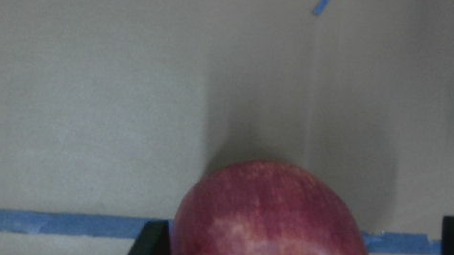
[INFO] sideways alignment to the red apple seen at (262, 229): 1.4 cm to the left
